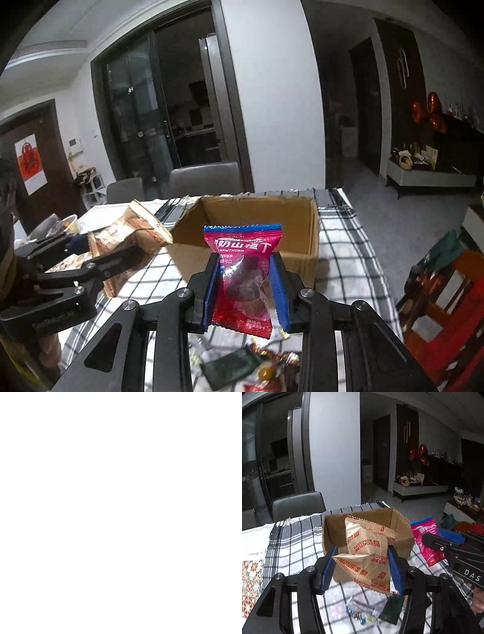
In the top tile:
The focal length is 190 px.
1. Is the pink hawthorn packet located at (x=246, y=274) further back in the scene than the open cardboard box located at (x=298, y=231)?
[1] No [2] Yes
[1]
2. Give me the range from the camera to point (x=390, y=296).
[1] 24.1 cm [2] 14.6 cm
[1]
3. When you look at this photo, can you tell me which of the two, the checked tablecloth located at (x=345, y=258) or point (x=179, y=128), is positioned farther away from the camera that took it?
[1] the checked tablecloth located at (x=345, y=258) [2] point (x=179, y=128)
[2]
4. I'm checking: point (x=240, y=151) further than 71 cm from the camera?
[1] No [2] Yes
[2]
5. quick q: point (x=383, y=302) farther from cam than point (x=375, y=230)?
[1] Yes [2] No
[2]
